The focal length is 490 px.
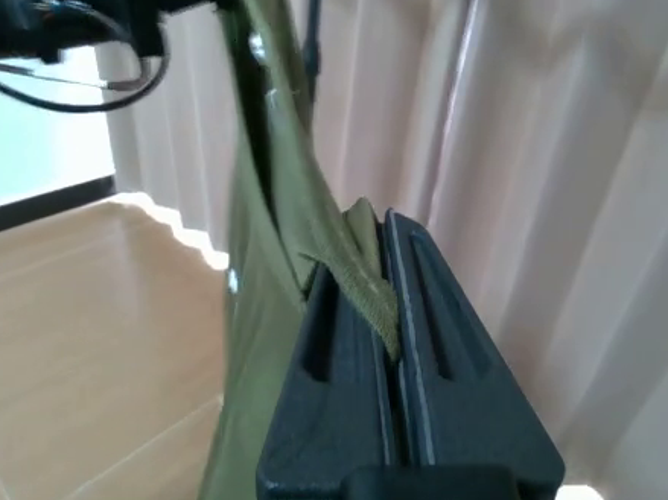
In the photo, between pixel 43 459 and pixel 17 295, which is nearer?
pixel 43 459

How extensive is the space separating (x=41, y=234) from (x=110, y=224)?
21.4cm

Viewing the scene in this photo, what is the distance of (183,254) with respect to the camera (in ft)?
5.268

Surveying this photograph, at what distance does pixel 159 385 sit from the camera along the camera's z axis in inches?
47.10

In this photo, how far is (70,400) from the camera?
45.28 inches

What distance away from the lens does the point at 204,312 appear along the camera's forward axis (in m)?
1.404

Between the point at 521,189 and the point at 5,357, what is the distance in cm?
127.2

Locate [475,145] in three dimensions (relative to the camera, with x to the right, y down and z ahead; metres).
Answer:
(0.248, -0.183, 0.856)

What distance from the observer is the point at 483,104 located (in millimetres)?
817

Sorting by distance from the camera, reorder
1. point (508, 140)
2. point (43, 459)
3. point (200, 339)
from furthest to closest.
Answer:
point (200, 339) > point (43, 459) > point (508, 140)

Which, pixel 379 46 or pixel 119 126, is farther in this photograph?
pixel 119 126

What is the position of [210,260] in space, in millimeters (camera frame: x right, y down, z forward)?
(-389, 35, 1576)

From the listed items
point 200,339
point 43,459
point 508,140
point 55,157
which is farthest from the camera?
point 55,157

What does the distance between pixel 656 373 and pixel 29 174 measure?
6.105 ft

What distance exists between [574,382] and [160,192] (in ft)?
4.412

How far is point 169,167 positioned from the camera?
5.052 ft

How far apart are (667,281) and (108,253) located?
4.955ft

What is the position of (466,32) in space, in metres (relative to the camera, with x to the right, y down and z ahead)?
(0.214, -0.350, 0.786)

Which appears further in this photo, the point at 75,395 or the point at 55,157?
the point at 55,157

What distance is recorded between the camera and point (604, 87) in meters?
0.688

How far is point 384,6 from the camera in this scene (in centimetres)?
86.6

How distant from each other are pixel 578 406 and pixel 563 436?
0.302 ft

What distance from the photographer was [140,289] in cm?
147.1
